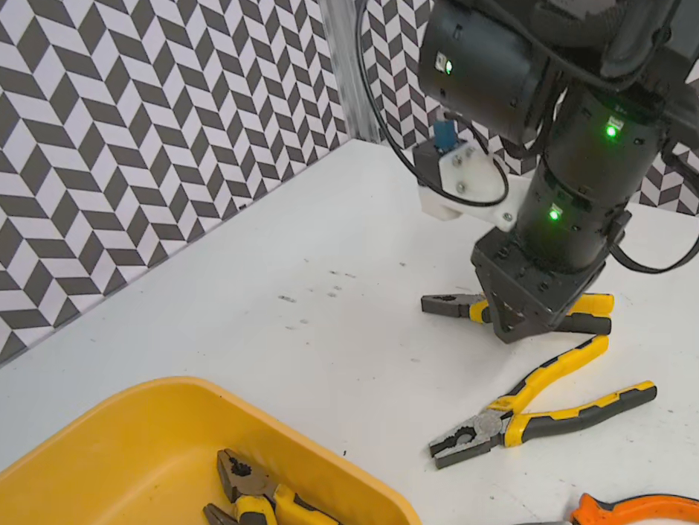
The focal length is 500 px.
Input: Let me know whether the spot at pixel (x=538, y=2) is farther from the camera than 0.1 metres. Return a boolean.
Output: true
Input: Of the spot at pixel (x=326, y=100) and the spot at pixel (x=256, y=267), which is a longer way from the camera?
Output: I'd go with the spot at pixel (x=326, y=100).
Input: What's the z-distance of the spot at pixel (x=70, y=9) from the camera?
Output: 0.533 metres or so.
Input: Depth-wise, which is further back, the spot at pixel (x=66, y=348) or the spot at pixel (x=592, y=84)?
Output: That's the spot at pixel (x=66, y=348).
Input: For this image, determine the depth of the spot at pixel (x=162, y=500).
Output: The camera is 0.378 metres from the spot at pixel (x=162, y=500).
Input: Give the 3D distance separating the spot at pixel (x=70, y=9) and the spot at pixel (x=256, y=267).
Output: The distance is about 0.248 metres.
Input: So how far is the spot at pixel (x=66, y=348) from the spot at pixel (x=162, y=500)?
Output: Somewhere around 0.218 metres.
